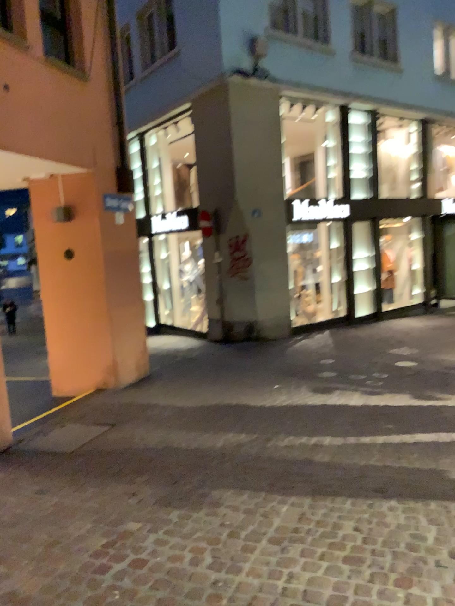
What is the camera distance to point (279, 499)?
126 inches

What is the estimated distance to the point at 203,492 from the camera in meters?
3.35

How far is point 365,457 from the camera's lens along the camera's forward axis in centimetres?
385

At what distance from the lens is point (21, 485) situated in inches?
140

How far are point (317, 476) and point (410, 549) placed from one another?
1.02 meters

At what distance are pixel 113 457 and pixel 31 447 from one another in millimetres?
799

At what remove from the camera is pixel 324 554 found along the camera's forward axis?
2562 millimetres

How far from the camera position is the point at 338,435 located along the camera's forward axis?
14.3 feet

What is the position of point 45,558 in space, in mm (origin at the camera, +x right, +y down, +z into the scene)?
(-929, 1345, 2588)

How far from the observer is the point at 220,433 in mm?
4543

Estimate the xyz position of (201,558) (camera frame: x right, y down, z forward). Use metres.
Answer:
(-0.13, 1.33, 2.56)

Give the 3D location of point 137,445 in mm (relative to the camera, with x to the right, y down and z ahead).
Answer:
(-756, 1263, 4289)

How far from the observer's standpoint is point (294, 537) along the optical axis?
2.74m

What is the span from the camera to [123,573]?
8.02ft
